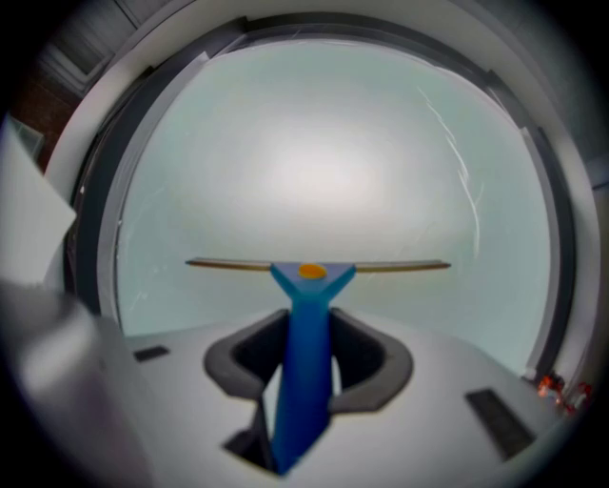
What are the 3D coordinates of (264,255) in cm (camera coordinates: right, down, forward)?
(-5.5, 1.9, 17.3)

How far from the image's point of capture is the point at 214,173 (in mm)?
192

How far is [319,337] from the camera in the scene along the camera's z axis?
0.08m

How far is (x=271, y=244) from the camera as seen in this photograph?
17.4 cm

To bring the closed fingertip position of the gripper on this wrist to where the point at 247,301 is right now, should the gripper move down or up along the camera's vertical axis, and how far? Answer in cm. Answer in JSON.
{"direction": "down", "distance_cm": 2.6}

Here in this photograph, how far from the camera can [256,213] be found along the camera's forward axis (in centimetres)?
18.0

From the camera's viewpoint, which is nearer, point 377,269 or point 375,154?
point 377,269

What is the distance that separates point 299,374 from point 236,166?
252 millimetres

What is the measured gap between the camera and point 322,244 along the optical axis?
0.17 meters

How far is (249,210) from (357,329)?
178 mm

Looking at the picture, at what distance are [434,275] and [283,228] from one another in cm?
21.6

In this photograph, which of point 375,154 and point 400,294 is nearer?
point 400,294

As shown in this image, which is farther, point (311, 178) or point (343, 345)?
point (311, 178)

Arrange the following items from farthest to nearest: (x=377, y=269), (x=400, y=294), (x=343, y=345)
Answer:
(x=400, y=294)
(x=377, y=269)
(x=343, y=345)

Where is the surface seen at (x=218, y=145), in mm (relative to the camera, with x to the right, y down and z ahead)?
(-158, -168, 199)

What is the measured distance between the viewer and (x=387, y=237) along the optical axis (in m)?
0.17

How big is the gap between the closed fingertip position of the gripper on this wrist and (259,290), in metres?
0.08

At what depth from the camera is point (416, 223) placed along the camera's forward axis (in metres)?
0.17

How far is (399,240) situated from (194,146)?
38.8 cm

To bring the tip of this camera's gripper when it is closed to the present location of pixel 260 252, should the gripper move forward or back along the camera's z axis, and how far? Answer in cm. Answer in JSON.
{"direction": "forward", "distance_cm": 6.8}

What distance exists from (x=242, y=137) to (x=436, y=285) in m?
0.38

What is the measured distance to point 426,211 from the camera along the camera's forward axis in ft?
0.54

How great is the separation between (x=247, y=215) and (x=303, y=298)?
136 mm

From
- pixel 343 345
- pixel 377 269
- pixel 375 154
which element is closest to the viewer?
pixel 343 345

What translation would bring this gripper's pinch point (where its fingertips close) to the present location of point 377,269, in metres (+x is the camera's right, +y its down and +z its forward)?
(0.077, -0.024, 0.029)

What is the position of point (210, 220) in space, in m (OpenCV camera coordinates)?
(-0.142, -0.029, 0.184)

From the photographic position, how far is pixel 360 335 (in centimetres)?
6.5
